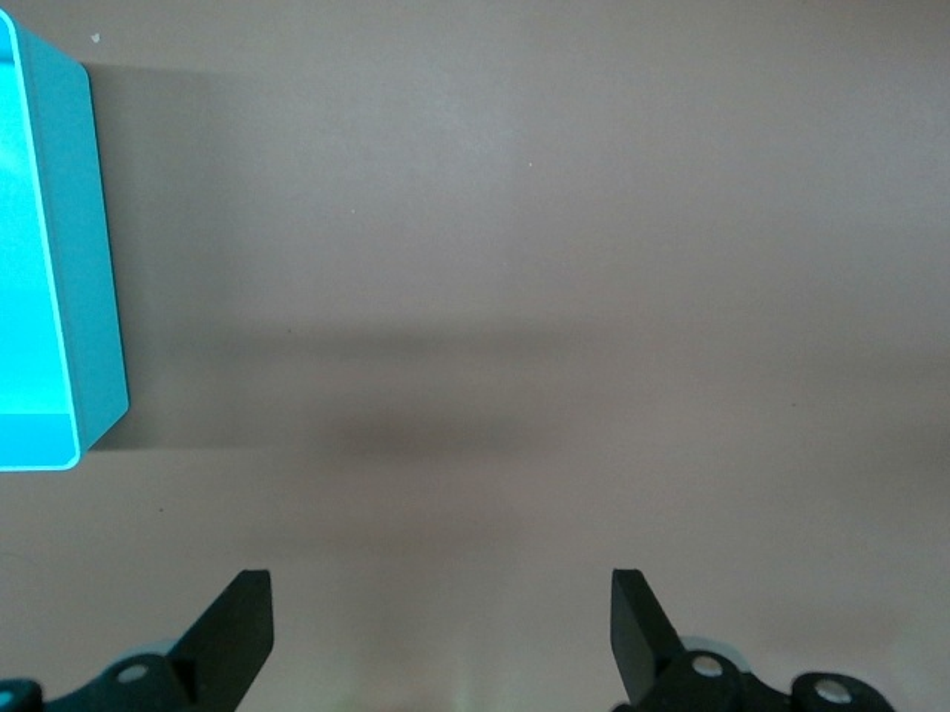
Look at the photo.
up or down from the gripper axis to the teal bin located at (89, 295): Up.
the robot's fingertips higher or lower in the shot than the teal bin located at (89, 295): Lower.
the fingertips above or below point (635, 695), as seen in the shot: Above.
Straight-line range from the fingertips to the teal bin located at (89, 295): 442 mm.
